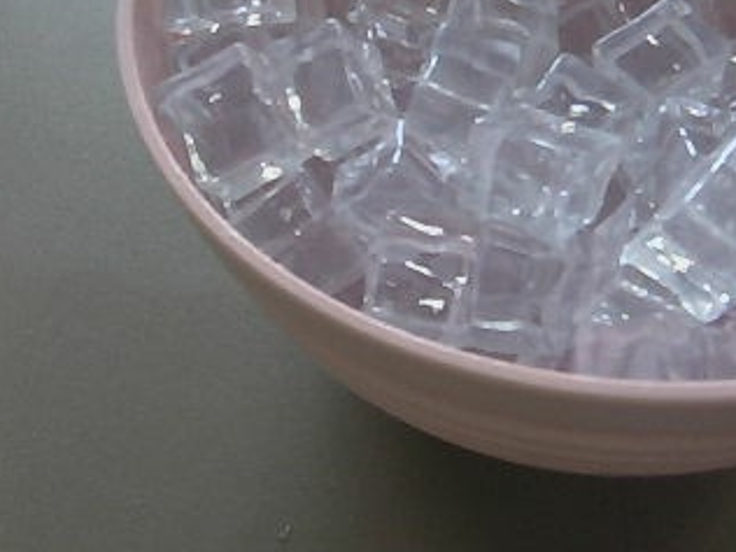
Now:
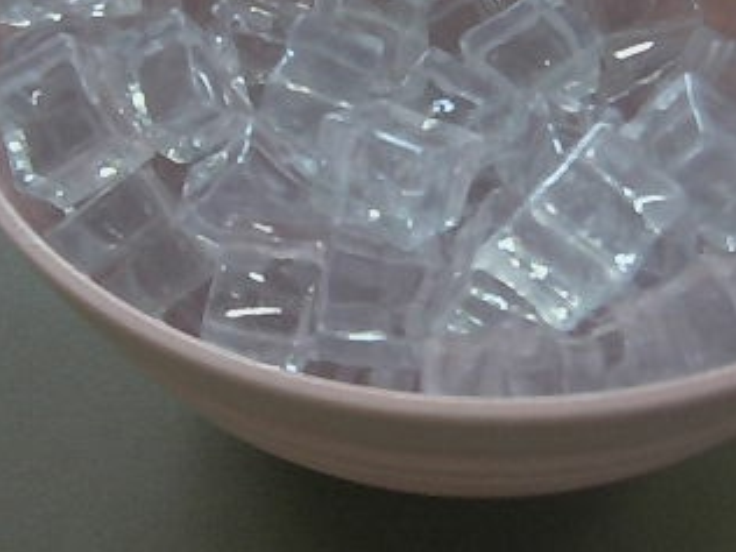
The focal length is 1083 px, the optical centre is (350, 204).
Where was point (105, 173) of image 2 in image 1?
[269, 172]
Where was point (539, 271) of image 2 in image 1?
[681, 265]
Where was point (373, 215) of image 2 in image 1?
[515, 212]
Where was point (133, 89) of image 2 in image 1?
[289, 93]
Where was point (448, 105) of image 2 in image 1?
[584, 109]
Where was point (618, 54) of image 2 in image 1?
out of view
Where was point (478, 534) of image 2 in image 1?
[601, 512]
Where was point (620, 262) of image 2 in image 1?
out of view
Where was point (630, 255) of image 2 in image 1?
out of view
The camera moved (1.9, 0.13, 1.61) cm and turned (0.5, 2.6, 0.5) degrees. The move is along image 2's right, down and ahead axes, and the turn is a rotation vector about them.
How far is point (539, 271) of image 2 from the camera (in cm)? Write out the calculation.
Match in image 1: (681, 265)
Lens distortion: small
With the camera's turn undone = (681, 265) rotated by (-0.5, -2.6, -0.5) degrees = (629, 271)
Disparity in x = 629 - 539 = 90 px
Pixels from centre = 629 - 350 = 279 px
Depth = (focal length * move right - pixels from centre * move ahead) / disparity = (1083 * 1.9 - 279 * 1.61) / 90 = (2057.7 - 449.19) / 90 = 1608.51 / 90 = 17.9 cm
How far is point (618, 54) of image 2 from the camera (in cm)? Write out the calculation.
Match in image 1: out of view, so can't triangulate
Depth by eye ≈ 24.1 cm
